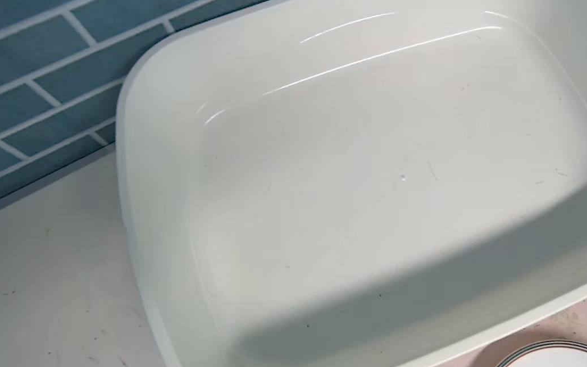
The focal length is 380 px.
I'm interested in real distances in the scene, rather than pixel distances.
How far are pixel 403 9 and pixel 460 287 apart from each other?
27.9cm

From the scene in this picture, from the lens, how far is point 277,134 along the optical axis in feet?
1.387

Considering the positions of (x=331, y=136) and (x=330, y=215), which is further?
(x=331, y=136)

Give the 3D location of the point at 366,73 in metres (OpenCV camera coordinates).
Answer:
(0.086, -0.115, 0.434)

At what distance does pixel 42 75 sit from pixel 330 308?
31.7 cm

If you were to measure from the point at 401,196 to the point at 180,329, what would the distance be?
0.737 feet

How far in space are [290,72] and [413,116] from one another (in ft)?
0.462

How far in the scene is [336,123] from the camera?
41.7cm

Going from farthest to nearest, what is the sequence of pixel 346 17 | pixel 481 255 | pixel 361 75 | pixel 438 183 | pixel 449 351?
pixel 361 75, pixel 346 17, pixel 438 183, pixel 481 255, pixel 449 351

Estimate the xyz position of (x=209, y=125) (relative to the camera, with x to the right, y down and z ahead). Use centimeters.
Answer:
(-8.1, -5.4, 43.3)

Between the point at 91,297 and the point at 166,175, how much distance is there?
13.1 cm

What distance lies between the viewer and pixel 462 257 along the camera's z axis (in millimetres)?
347

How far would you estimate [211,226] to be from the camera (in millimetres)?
398

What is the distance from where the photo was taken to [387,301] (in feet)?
1.130

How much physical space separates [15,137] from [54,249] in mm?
105

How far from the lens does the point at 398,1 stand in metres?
0.400

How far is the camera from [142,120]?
1.228 feet

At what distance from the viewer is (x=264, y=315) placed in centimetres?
36.0

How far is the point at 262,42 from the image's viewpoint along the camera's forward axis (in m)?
0.404

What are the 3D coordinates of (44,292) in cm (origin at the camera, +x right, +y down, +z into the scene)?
(-22.8, 9.9, 41.5)

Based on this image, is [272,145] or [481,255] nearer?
[481,255]

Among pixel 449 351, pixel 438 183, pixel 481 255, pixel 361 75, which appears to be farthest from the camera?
pixel 361 75

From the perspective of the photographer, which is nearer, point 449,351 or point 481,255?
point 449,351
